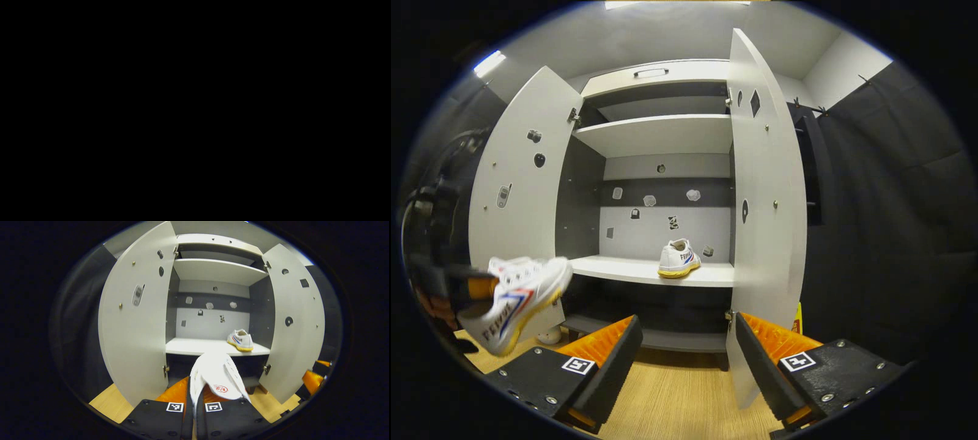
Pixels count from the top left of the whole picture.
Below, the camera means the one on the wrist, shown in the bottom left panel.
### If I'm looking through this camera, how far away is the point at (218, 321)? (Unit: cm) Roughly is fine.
Around 62 cm.

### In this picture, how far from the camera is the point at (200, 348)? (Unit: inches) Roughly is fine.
17 in from the camera.

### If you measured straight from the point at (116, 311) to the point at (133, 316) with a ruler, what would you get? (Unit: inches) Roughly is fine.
2 in or so.

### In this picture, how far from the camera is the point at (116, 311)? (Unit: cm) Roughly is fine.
Approximately 12 cm.

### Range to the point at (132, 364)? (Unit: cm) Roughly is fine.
Close to 17 cm.

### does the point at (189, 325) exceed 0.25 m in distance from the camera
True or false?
true

